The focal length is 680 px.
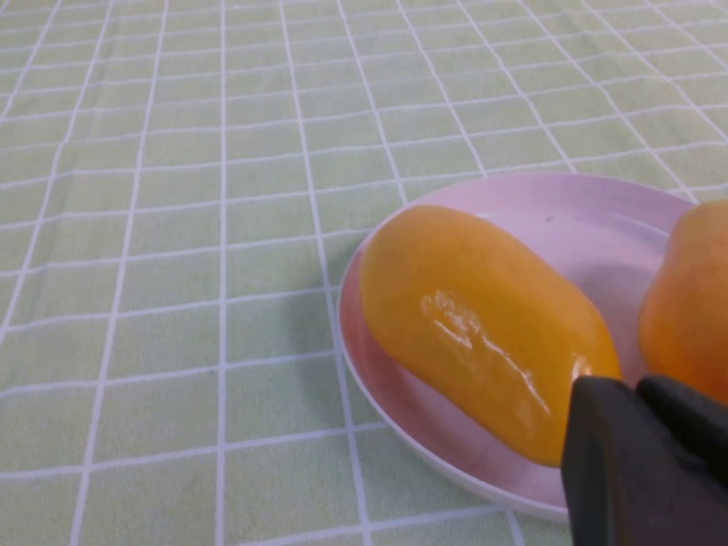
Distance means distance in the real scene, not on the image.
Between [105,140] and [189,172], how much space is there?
0.070m

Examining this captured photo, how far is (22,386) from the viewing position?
0.932ft

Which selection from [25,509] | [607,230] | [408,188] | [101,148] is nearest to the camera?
[25,509]

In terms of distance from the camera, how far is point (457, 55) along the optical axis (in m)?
0.493

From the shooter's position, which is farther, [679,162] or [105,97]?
[105,97]

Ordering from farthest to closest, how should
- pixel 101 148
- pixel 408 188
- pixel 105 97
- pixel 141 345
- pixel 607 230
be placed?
pixel 105 97
pixel 101 148
pixel 408 188
pixel 607 230
pixel 141 345

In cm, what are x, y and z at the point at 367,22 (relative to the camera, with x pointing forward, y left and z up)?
(54.3, -0.7, 20.5)

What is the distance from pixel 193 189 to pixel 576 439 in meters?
0.313

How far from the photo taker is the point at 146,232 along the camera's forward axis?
0.358 metres

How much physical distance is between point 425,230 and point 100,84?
325 mm

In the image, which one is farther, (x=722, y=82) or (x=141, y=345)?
(x=722, y=82)

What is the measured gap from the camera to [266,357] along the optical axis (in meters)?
0.290

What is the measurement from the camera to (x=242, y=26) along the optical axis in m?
0.548

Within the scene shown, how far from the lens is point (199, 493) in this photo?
0.244 metres

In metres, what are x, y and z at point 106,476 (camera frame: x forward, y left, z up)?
(0.252, 0.092, -0.070)

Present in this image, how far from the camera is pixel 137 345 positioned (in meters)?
0.298

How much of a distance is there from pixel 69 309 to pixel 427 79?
27.9 cm

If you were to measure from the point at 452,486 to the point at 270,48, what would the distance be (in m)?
0.384

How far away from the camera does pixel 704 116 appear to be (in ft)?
1.355

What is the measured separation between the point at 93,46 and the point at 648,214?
0.426 m

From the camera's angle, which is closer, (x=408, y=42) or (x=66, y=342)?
(x=66, y=342)

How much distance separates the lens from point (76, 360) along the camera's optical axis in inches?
11.56

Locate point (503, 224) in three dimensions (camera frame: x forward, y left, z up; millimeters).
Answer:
(341, -71, 29)
